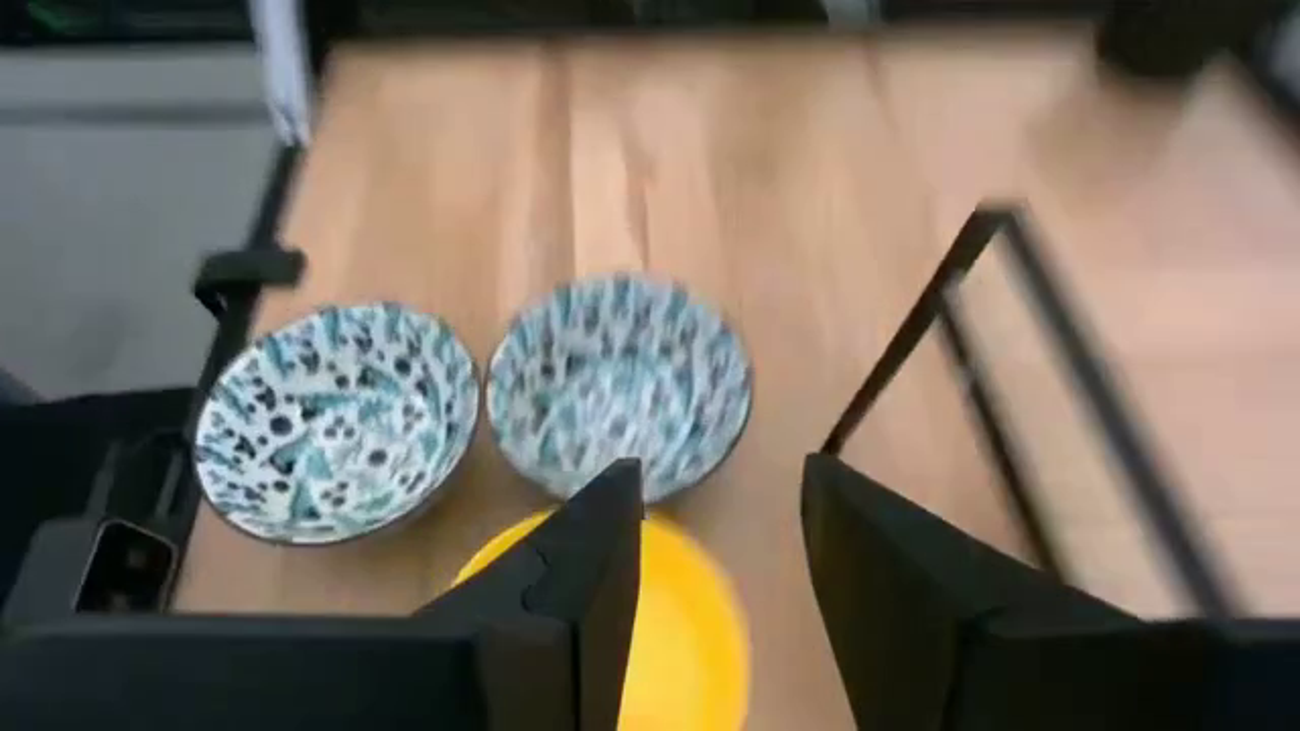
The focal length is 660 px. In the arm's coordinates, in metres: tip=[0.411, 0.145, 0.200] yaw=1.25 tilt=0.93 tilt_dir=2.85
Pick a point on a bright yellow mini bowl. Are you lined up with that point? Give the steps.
Bright yellow mini bowl: pixel (687, 662)
Where the gripper would land, going straight down: (693, 659)
Error right in the picture ≈ -0.002 m
Error up in the picture ≈ -0.001 m
Picture right, in the arm's axes = (cos(yaw), sin(yaw)) = (cos(1.25), sin(1.25)) = (0.315, 0.949)
Picture up, in the arm's axes = (-sin(yaw), cos(yaw)) = (-0.949, 0.315)
Move = error right × picture right + error up × picture up = -0.002 × (0.315, 0.949) + (-0.001) × (-0.949, 0.315) = (0.000, -0.002) m
Target = tip + move = (0.411, 0.145) + (0.000, -0.002) = (0.411, 0.143) m
Length of the move = √(0.000² + (-0.002)²) = 0.002 m
Lined up (within 0.02 m)? 0.002 < 0.02, so yes
